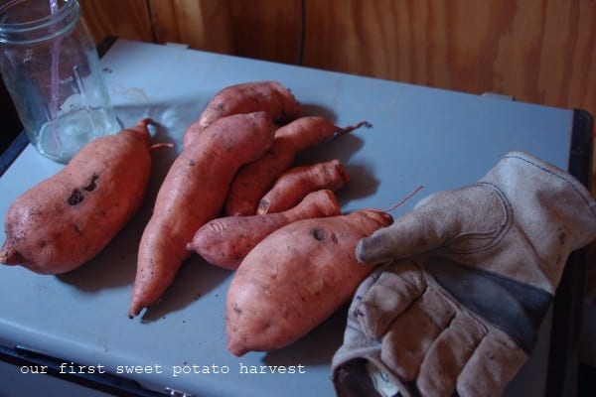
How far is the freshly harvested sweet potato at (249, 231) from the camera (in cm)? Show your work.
Opposite edges: (200, 256), (328, 189)
Actual size ≈ 13.1 cm
Size in the image = √((328 − 200)² + (256 − 189)²) = 144 px
Focal length ≈ 690 px
Distance from the camera = focal length × actual size ÷ size in the image = 690 × 13.1 ÷ 144 = 62.8 cm
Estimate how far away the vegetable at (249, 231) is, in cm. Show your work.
Opposite edges: (201, 257), (329, 190)
Actual size ≈ 13.2 cm
Size in the image = √((329 − 201)² + (257 − 190)²) = 144 px
Distance from the camera = focal length × actual size ÷ size in the image = 690 × 13.2 ÷ 144 = 63.2 cm
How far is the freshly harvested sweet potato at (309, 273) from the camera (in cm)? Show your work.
Opposite edges: (227, 347), (390, 215)
Actual size ≈ 17.4 cm
Size in the image = √((390 − 227)² + (347 − 215)²) = 210 px
Distance from the camera = focal length × actual size ÷ size in the image = 690 × 17.4 ÷ 210 = 57.2 cm
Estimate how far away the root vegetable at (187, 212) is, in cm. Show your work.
Opposite edges: (271, 118), (129, 317)
Actual size ≈ 22.9 cm
Size in the image = √((271 − 129)² + (317 − 118)²) = 244 px
Distance from the camera = focal length × actual size ÷ size in the image = 690 × 22.9 ÷ 244 = 64.8 cm
